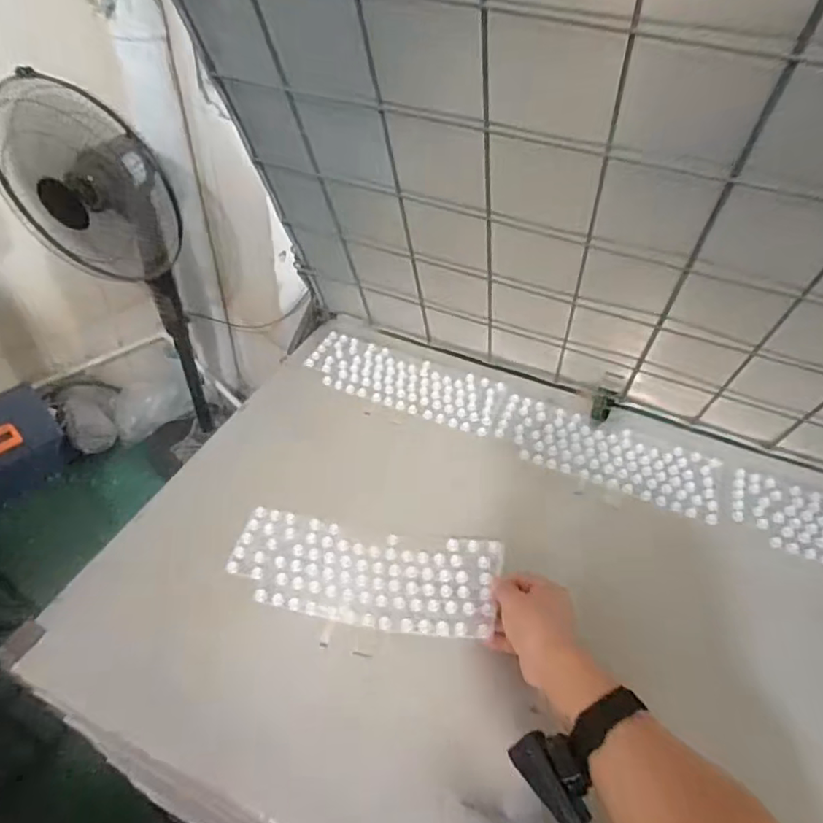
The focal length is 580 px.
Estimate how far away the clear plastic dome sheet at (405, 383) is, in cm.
88.7
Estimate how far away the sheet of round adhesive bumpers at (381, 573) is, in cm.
62.8
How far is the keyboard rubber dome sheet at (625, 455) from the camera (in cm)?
80.1
